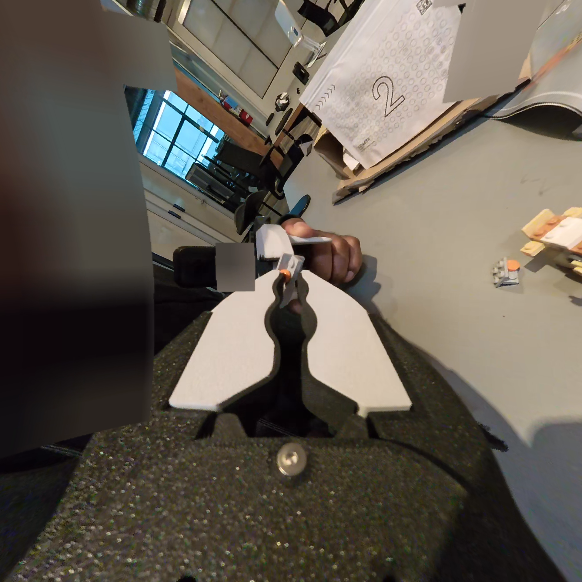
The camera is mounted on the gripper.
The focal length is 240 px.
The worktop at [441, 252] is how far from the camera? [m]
The camera is 0.225 m from the worktop at [441, 252].
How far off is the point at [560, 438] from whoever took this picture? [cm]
Roughly 12.4 cm.
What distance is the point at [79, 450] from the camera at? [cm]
Estimated at 17.9 cm.
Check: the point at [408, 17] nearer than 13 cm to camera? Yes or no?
No
